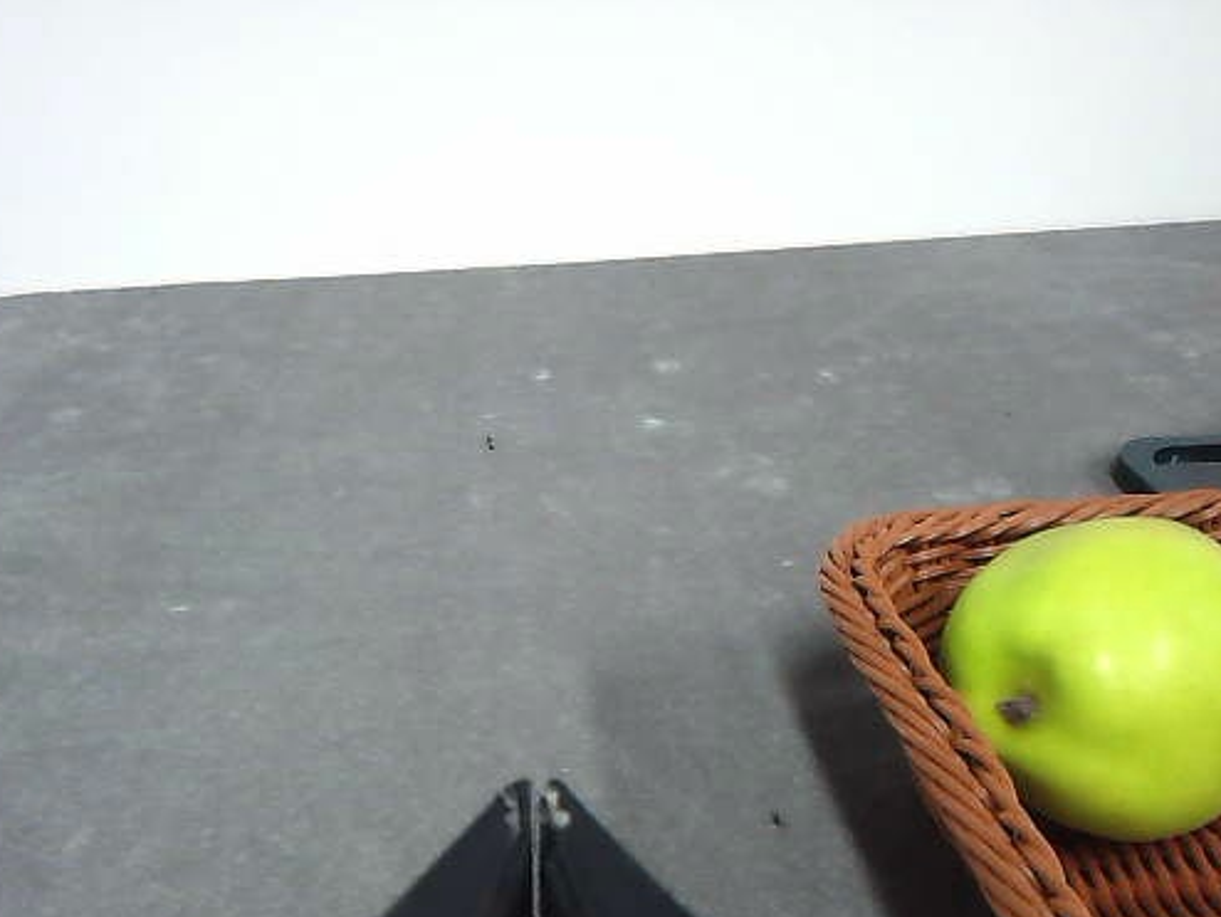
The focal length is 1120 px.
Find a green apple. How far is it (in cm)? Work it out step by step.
Pixel: (1118, 653)
Endpoints: (1043, 532), (1220, 814)
Size in the image = √((1220 - 1043)² + (814 - 532)²) = 333 px
Real size ≈ 7.1 cm
Depth = focal length · real size / size in the image = 1120 · 7.1 / 333 = 23.9 cm
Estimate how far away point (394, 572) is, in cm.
41.7
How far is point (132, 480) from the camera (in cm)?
48.9
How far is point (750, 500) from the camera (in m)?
0.454
